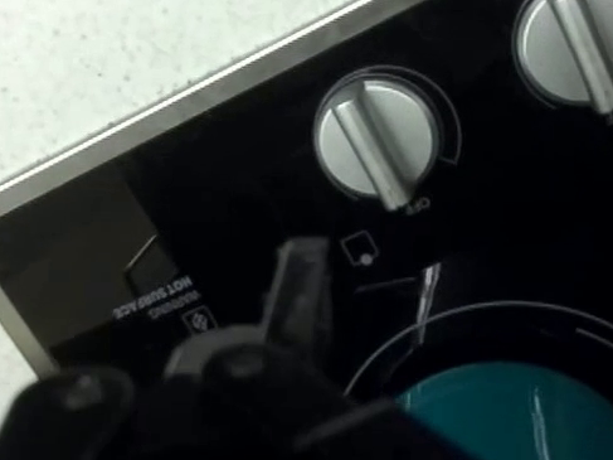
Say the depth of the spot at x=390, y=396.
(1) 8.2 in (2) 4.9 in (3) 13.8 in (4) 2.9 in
3
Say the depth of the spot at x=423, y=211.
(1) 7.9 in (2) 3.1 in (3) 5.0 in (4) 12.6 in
4
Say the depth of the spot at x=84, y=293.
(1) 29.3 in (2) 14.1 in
2
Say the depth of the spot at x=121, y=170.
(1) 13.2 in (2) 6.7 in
1
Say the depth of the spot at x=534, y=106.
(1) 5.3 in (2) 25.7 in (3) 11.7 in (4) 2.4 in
3
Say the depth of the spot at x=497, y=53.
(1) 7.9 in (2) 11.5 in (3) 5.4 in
2
